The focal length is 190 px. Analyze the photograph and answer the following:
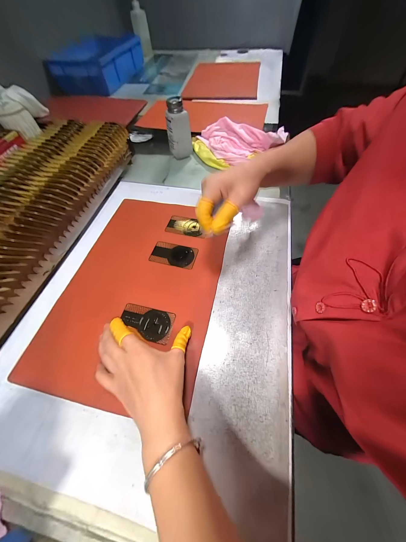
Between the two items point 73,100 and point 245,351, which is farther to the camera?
point 73,100

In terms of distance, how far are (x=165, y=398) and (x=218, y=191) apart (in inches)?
9.40

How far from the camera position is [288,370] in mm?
263

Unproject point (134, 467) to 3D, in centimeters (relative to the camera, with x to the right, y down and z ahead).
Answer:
(-7.9, 22.8, 22.0)

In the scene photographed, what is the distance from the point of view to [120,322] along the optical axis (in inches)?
10.36

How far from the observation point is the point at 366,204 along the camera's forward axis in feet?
0.614

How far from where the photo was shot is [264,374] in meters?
0.260

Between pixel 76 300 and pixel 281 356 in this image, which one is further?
pixel 76 300

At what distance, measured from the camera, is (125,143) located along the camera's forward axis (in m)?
0.487

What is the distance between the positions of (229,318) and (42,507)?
0.974 feet

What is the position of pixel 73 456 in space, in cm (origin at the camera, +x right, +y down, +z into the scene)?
(-15.2, 21.9, 22.4)

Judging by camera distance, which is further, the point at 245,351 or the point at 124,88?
the point at 124,88

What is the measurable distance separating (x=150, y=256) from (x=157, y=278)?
5.2cm

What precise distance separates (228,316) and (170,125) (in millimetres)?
496

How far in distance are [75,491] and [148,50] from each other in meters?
1.953

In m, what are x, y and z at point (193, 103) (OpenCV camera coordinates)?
(-0.036, -0.636, 0.724)

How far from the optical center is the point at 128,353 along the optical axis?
0.226 m

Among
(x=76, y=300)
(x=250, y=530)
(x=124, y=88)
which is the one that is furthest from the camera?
(x=124, y=88)

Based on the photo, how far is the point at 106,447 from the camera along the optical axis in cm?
22.8

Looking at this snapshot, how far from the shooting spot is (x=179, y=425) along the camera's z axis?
0.185 meters

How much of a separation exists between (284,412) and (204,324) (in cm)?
14.9

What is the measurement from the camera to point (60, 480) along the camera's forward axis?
21.5cm

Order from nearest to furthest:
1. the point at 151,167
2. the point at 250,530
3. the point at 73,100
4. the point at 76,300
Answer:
1. the point at 250,530
2. the point at 76,300
3. the point at 151,167
4. the point at 73,100
